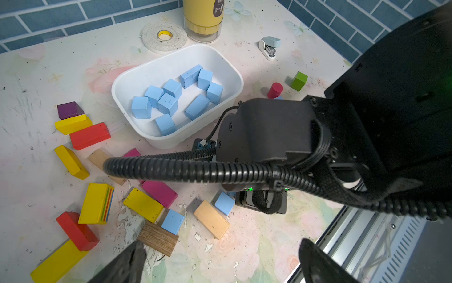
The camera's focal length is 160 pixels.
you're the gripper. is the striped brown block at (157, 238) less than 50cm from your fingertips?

Yes.

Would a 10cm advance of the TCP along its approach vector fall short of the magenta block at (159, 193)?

Yes.

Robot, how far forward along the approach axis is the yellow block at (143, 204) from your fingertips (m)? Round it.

About 0.14m.

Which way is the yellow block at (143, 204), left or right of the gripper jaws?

Left, as far as I can tell.

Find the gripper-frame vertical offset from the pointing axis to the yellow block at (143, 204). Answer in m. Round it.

It's 0.11m down.

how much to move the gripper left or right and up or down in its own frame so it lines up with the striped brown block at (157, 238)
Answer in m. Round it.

You'd move 0.10m left and 0.14m down.

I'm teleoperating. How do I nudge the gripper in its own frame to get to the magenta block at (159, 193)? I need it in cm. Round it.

You'd move 11cm left, 10cm down and 16cm forward.

